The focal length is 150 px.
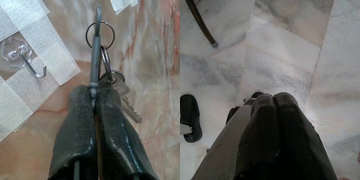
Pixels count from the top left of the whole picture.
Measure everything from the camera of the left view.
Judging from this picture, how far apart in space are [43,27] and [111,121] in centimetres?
10.2

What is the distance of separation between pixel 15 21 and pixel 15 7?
0.036 ft

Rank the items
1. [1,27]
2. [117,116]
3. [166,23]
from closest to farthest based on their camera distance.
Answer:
[117,116] < [1,27] < [166,23]

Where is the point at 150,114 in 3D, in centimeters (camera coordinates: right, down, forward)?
(11.8, 4.9, 30.6)

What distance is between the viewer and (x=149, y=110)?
1.001ft

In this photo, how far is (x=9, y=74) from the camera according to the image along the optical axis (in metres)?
0.105

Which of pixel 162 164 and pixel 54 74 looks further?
pixel 162 164

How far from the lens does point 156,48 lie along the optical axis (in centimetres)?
34.6

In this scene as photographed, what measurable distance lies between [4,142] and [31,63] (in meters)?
0.062

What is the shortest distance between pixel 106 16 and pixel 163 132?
12.17 inches

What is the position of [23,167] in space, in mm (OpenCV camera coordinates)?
(-51, 59, 113)

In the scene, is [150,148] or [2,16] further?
[150,148]

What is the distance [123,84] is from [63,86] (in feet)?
0.177

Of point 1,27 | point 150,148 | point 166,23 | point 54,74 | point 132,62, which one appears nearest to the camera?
point 1,27

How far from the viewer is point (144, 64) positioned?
293 millimetres

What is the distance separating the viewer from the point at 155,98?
33.4 cm

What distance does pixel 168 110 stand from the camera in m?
0.418

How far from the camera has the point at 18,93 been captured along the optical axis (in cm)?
11.0

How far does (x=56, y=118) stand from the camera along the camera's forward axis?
13.6cm

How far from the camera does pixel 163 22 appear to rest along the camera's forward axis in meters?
0.395

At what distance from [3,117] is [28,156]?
37 millimetres

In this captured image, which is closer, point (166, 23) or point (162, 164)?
point (162, 164)

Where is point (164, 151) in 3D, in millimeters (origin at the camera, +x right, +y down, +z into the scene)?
(180, 149, 379)
